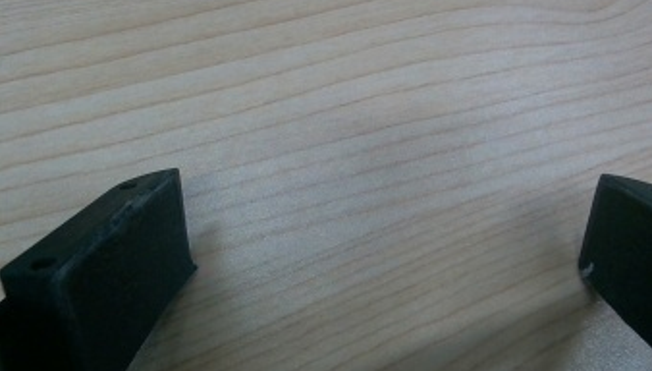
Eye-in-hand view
I want to know how far the spot at pixel <639, 196> is from the camera. Roughly is fine. Don't use digits.
Seven centimetres.
Judging from the image, how far is the spot at pixel <490, 6> from the spot at pixel <315, 205>? Roughly is fine. Don't use digits.
Nine centimetres.
Is the separation between the spot at pixel <315, 205> and the camera under 6.2 centimetres? Answer yes or no.
No.
what depth is the spot at pixel <490, 6> at
Roughly is fine. Don't use digits.
Thirteen centimetres.
Straight-line distance, the spot at pixel <562, 275> to the spot at pixel <166, 145>? Roughly is fine. Don't use digits.
Ten centimetres.
How far does the spot at pixel <618, 339> lie from the point of view of this shot? Roughly is fine. Don't use digits.
Nine centimetres.
Can you tell how far the spot at pixel <562, 275> is from the camera? Roughly is fine. Don't use digits.
Nine centimetres.
